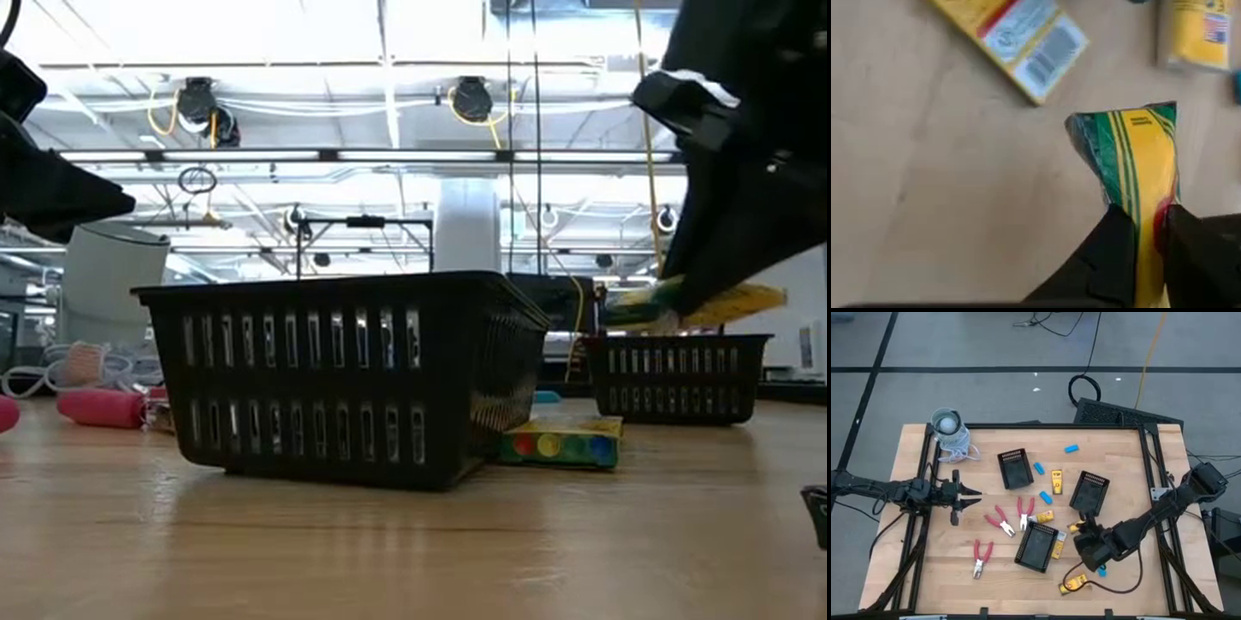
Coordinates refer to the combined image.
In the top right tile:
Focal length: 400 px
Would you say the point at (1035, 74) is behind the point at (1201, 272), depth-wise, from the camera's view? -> yes
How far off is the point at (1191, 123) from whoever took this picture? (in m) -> 0.214 m
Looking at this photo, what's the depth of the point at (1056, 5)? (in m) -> 0.166 m
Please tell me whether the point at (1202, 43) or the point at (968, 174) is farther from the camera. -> the point at (1202, 43)
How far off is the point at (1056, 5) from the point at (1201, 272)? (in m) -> 0.131 m
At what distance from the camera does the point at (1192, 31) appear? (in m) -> 0.187 m
